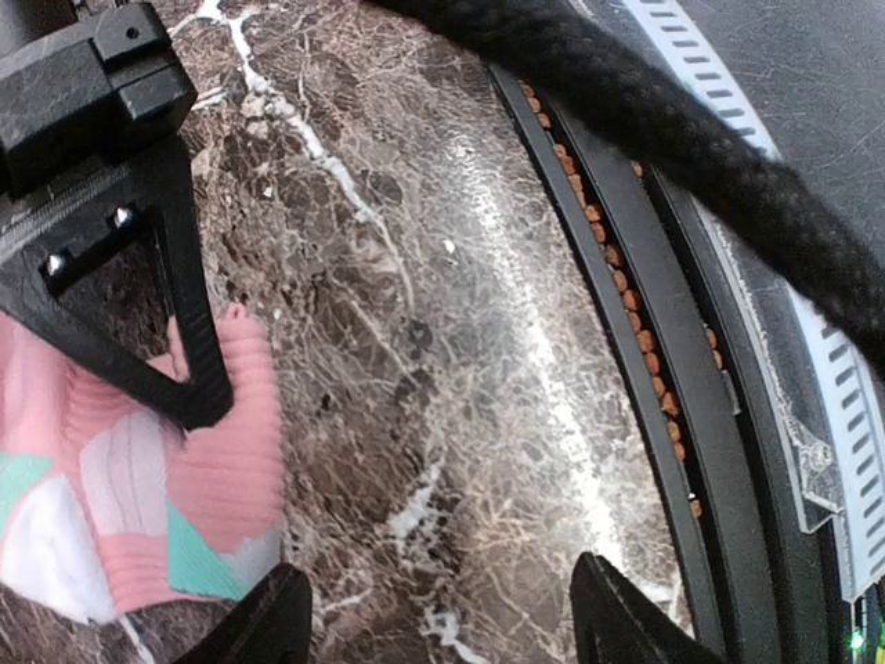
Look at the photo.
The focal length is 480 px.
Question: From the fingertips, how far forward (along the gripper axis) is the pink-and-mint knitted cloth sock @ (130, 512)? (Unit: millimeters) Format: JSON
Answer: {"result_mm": 29}

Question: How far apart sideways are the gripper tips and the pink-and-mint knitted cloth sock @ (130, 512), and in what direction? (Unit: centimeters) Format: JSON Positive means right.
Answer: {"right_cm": -10.1}

